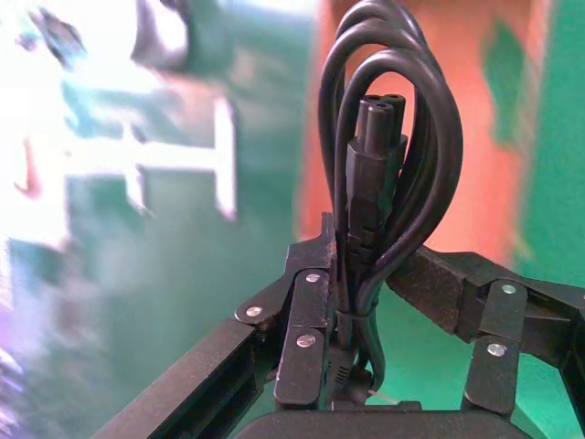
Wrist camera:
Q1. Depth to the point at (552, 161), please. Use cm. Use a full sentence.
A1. Relative to the camera, the point at (552, 161) sits at a depth of 24.9 cm.

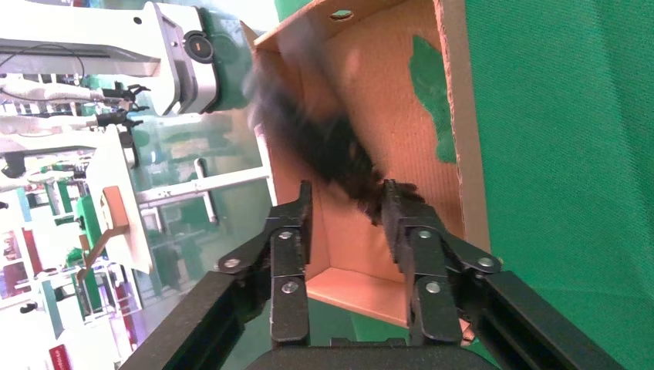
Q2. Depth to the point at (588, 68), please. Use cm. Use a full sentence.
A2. Relative to the camera, the point at (588, 68) sits at a depth of 17.8 cm.

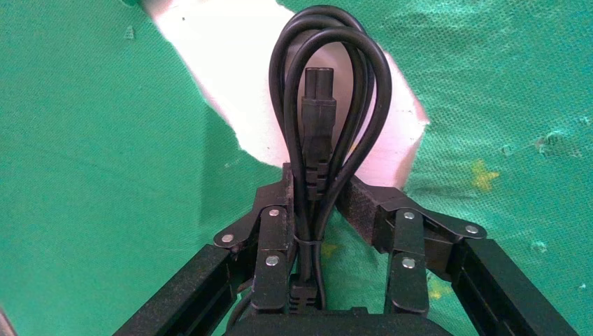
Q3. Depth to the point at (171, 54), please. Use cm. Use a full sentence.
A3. Relative to the camera, the point at (171, 54) sits at a depth of 17.3 cm.

